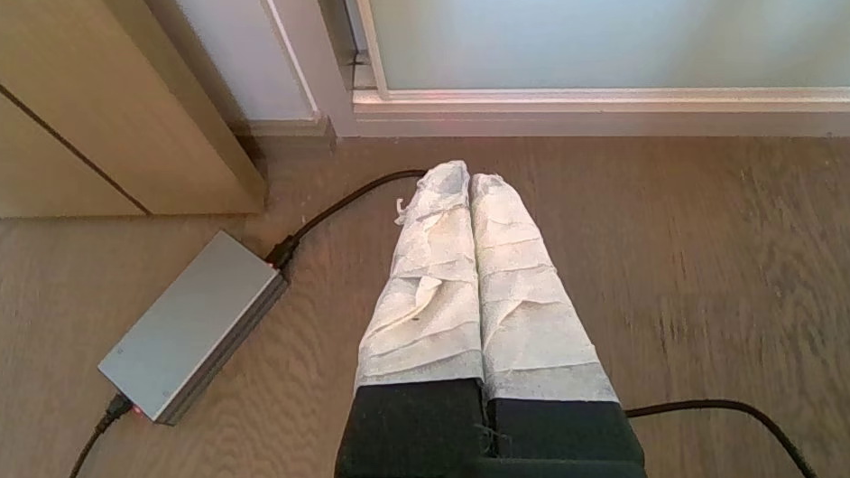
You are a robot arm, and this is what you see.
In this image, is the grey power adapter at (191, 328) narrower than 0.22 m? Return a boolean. true
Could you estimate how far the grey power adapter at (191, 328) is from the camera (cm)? The grey power adapter at (191, 328) has a depth from the camera of 65.9 cm.
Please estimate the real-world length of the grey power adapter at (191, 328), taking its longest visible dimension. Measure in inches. The actual length of the grey power adapter at (191, 328) is close to 8.2 in.
